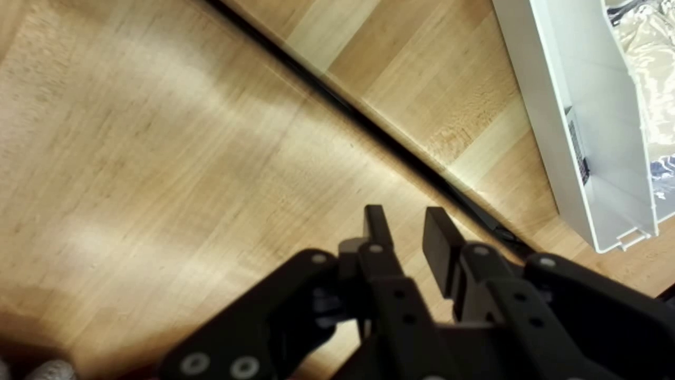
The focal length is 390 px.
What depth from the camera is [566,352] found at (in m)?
0.076

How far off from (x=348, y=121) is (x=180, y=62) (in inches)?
3.80

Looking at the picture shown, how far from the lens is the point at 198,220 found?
0.242 m

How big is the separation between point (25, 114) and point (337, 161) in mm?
165

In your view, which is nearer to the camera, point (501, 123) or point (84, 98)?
point (84, 98)

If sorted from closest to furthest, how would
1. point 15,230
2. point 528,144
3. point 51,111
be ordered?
point 51,111 → point 15,230 → point 528,144

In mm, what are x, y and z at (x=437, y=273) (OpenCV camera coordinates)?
(40, 33, 155)

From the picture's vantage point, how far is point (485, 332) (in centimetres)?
9.3

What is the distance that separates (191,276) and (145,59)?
141 millimetres

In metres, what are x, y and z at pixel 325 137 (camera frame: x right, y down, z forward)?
(-0.008, -0.032, 0.232)

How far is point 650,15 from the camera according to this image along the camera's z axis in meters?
0.197

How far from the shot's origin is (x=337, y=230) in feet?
0.872

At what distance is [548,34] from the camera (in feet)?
0.728

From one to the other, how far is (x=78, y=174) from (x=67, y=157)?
0.011m

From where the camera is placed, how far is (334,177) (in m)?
0.246

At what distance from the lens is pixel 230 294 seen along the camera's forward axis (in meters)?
0.275

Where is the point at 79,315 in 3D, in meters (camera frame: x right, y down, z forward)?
(-0.172, 0.084, 0.258)

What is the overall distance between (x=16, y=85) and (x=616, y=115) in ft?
1.023

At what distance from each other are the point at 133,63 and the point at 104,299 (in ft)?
0.521

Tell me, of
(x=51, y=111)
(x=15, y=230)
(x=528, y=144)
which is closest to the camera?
(x=51, y=111)

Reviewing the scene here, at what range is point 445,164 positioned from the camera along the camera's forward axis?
0.256 meters

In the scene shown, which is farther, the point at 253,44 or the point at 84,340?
the point at 84,340

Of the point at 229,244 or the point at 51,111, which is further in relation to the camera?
the point at 229,244
